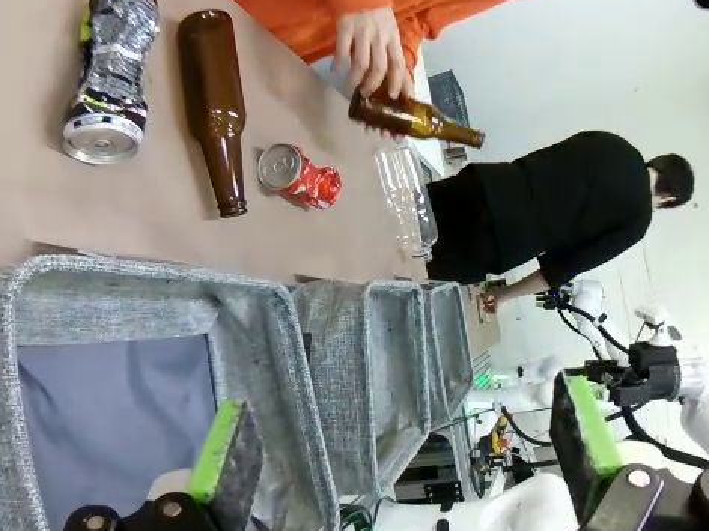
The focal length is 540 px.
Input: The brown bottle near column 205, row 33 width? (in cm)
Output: approx. 5.5 centimetres
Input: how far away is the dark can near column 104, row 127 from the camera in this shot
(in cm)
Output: approx. 30.6 centimetres
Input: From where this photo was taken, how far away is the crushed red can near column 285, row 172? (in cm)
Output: approx. 58.2 centimetres
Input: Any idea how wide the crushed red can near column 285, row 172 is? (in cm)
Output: approx. 4.6 centimetres
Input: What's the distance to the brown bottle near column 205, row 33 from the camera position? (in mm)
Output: approx. 450 millimetres
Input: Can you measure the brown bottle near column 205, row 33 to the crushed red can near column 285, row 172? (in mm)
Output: approx. 182 millimetres
